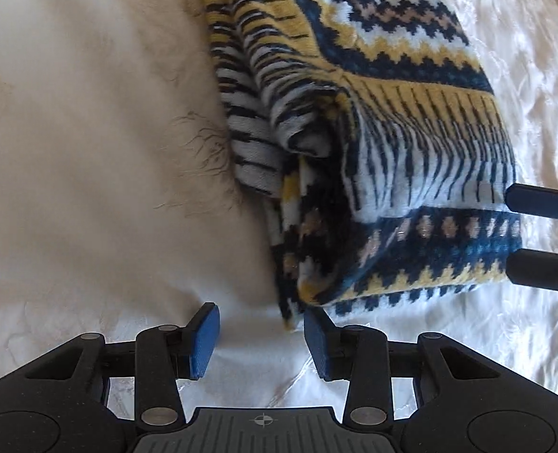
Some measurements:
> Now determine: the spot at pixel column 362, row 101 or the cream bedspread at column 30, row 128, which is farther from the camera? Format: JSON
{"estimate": "spot at pixel column 362, row 101"}
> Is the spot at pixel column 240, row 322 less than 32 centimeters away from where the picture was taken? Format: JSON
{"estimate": true}
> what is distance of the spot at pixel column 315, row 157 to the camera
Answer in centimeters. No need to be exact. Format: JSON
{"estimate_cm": 15}
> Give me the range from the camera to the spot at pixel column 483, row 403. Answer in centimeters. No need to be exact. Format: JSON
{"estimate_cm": 6}
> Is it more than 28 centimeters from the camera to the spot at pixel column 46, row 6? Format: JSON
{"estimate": false}
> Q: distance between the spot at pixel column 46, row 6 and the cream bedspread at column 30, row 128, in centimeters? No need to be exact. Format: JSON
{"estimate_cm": 8}
